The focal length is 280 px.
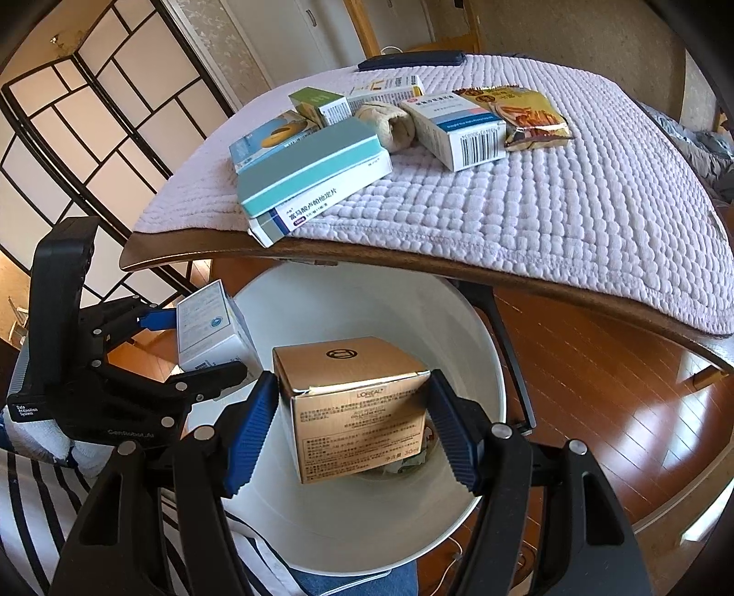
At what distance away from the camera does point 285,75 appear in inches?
44.22

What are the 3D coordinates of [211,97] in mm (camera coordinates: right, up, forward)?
(-757, 1131, 1035)

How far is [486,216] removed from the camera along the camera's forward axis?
0.447ft

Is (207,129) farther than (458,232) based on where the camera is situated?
Yes

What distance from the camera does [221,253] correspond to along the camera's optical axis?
202 millimetres

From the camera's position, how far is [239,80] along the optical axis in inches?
39.53

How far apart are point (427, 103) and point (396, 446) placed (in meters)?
0.214

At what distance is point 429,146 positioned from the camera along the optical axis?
17.0 centimetres

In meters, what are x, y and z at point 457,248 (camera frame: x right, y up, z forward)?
(0.051, 0.031, 0.132)

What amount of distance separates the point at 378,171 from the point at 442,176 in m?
0.042

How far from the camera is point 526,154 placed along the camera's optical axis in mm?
151

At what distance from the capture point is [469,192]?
0.147 m

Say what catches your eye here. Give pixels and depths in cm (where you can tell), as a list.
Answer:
- tan carton [358,407]: 10.2 cm
- quilt [573,193]: 12.5 cm
- floor [619,390]

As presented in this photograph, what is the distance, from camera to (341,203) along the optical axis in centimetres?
17.3

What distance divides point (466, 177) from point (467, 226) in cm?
4.4

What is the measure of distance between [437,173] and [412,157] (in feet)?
0.090

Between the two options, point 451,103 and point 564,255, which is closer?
point 564,255

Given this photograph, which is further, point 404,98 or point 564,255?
point 404,98
